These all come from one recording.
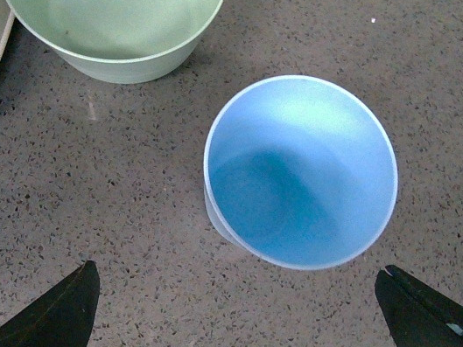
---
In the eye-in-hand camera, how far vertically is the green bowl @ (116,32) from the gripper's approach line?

up by 0.053 m

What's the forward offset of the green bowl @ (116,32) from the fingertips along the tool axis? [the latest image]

0.170 m

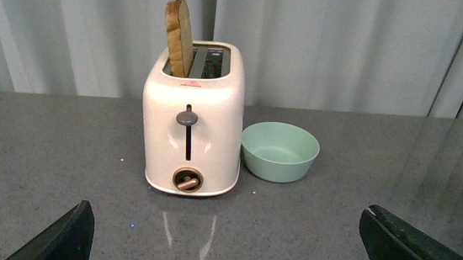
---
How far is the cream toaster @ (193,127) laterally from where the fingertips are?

left by 0.009 m

